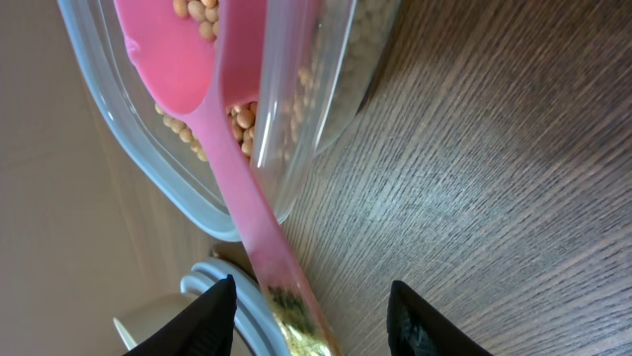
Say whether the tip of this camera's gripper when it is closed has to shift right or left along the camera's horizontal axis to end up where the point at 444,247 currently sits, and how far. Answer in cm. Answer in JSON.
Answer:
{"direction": "right", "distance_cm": 5.9}

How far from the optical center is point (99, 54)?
131 millimetres

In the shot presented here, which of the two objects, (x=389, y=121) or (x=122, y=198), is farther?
(x=122, y=198)

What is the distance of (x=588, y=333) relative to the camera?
0.115m

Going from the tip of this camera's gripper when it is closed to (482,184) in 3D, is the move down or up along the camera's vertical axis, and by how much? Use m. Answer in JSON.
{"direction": "up", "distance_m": 0.032}

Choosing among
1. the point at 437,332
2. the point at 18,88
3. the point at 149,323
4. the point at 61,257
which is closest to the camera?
the point at 437,332

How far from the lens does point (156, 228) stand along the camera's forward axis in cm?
45.5

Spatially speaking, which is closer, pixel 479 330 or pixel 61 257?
pixel 479 330

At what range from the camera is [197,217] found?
121 millimetres

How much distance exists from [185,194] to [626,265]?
15.3 centimetres

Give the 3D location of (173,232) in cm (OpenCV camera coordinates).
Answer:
(-17.8, 7.0, 40.7)

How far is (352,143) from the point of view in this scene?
15.2 centimetres

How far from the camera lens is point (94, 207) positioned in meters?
0.516

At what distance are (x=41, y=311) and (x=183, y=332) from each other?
2.286 feet

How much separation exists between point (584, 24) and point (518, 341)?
0.124m

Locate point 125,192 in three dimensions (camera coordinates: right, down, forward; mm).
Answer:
(-286, 23, 486)

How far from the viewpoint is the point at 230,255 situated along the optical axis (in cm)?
30.9

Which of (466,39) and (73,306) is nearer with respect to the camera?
(466,39)

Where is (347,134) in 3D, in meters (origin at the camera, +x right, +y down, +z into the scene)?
(0.016, -0.020, 0.152)

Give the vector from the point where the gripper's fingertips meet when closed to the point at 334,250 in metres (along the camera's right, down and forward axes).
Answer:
(0.013, 0.010, 0.102)

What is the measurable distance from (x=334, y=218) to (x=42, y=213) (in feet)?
1.603

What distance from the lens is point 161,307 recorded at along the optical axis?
0.891ft

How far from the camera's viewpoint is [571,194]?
101mm

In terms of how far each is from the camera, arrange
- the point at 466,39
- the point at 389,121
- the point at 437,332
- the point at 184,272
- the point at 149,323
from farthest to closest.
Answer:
the point at 184,272 → the point at 149,323 → the point at 389,121 → the point at 466,39 → the point at 437,332

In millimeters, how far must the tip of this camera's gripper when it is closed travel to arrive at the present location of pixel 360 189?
76

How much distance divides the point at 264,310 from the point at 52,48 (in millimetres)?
376

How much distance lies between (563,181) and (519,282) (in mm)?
47
